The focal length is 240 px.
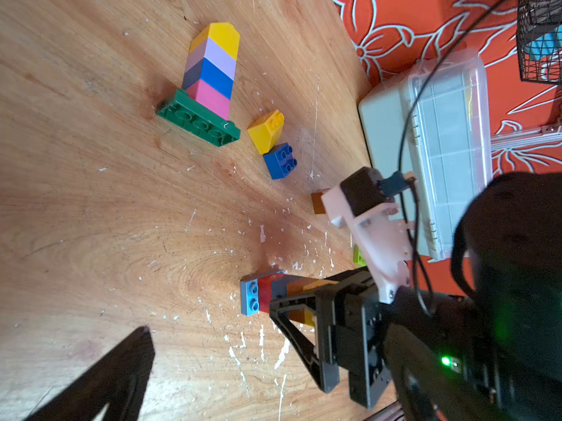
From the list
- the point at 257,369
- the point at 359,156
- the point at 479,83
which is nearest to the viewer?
the point at 257,369

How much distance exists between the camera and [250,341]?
252 millimetres

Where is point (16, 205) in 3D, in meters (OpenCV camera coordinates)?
(-0.146, -0.003, 0.121)

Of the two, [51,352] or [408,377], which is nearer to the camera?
[408,377]

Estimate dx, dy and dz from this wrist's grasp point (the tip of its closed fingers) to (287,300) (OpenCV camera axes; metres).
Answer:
(0.011, 0.025, 0.112)

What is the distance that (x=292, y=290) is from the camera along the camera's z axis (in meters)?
0.23

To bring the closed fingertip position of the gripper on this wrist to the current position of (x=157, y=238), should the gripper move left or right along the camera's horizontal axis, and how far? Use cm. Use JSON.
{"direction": "left", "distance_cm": 9.2}

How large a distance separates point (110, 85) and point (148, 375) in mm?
174

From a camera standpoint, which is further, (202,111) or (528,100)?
(528,100)

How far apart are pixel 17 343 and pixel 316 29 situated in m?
0.50

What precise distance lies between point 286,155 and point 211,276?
156 millimetres

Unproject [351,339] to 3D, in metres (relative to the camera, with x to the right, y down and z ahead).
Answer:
(0.048, 0.083, 0.167)

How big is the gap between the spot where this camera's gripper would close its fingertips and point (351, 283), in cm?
10.5

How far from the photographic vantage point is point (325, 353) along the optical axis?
0.17 metres

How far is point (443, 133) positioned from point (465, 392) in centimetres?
51.3

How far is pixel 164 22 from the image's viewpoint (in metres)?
0.19

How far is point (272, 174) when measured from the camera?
28.9 cm

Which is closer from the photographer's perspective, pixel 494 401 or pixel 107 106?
pixel 494 401

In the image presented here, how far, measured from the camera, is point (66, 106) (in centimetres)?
13.9

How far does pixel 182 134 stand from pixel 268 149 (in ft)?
0.33

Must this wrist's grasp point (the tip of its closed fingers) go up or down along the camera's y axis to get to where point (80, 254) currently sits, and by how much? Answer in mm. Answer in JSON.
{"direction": "up", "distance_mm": 22}

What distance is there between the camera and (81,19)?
147 millimetres

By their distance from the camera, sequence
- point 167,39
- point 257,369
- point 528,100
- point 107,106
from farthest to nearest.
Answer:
point 528,100
point 257,369
point 167,39
point 107,106

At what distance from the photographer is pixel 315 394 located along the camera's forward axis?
0.34 meters

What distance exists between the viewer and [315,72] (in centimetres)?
39.8

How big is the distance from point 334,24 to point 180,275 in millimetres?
520

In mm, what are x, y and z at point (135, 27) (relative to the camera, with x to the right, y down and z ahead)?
(-114, -134, 174)
